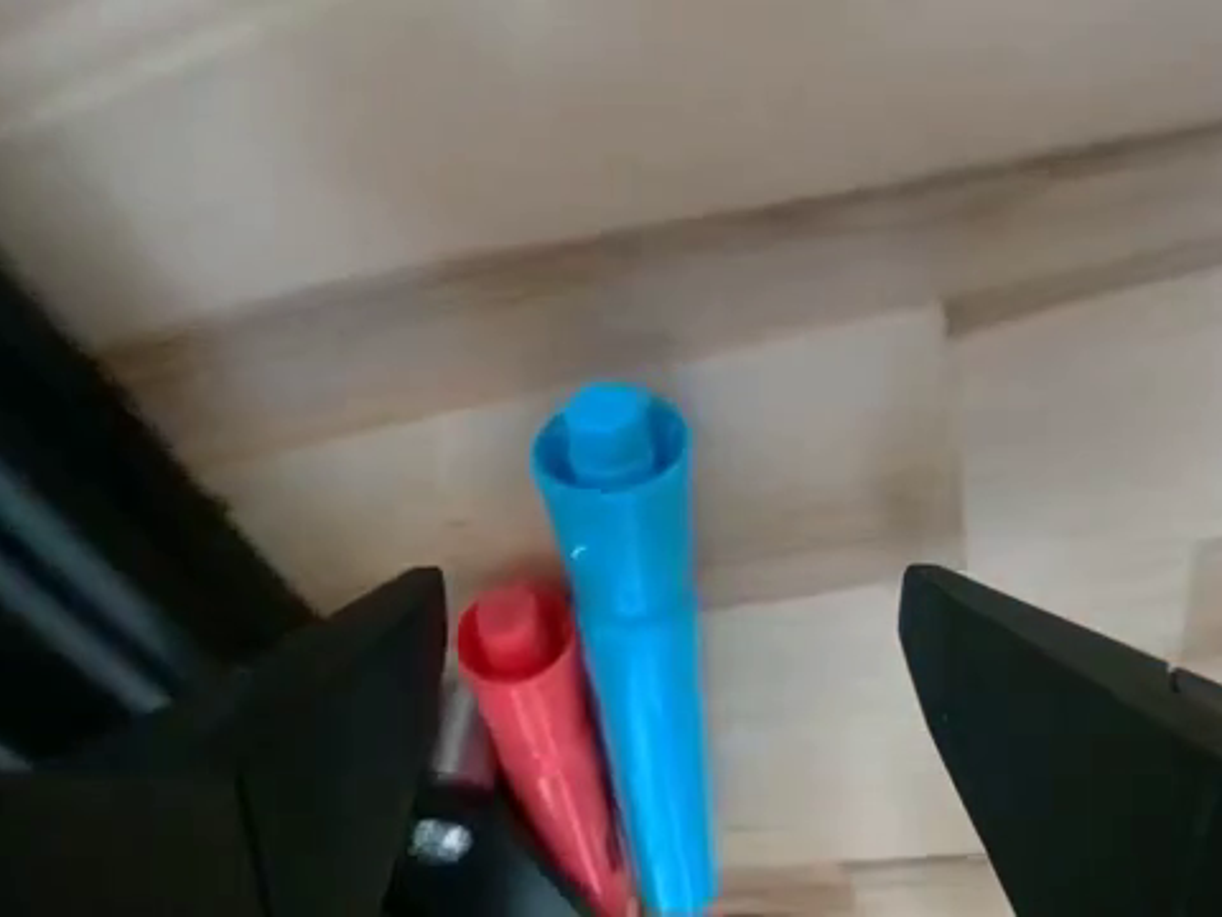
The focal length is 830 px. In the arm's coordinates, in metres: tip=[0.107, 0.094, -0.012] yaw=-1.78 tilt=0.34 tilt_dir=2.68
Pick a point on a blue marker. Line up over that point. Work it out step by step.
Blue marker: at (627, 635)
Spot straight below the gripper: (683, 609)
Error right in the image ≈ -0.007 m
Error up in the image ≈ 0.000 m
Image right, in the arm's axes = (cos(yaw), sin(yaw)) = (cos(-1.78), sin(-1.78)) = (-0.208, -0.978)
Image up, in the arm's axes = (-sin(yaw), cos(yaw)) = (0.978, -0.208)
Move = error right × image right + error up × image up = -0.007 × (-0.208, -0.978) + 0.000 × (0.978, -0.208) = (0.001, 0.007) m
Target = tip + move = (0.107, 0.094) + (0.001, 0.007) = (0.108, 0.101) m
Distance to move = √(0.001² + 0.007²) = 0.007 m
Lined up already (within 0.02 m)? 0.007 < 0.02, so yes
